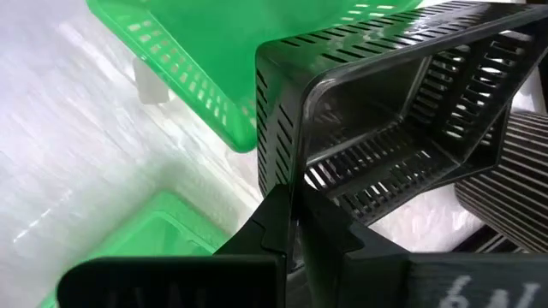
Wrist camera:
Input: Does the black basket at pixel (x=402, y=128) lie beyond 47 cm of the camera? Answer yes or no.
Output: no
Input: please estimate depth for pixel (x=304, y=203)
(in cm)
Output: about 8.9 cm
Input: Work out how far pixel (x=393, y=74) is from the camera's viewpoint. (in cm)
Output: about 17.9 cm
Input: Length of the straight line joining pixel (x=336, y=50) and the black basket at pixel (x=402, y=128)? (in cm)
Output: about 12.0 cm
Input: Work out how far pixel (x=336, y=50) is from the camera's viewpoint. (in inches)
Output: about 4.0 in
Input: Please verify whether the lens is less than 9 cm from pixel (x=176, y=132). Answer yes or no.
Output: no
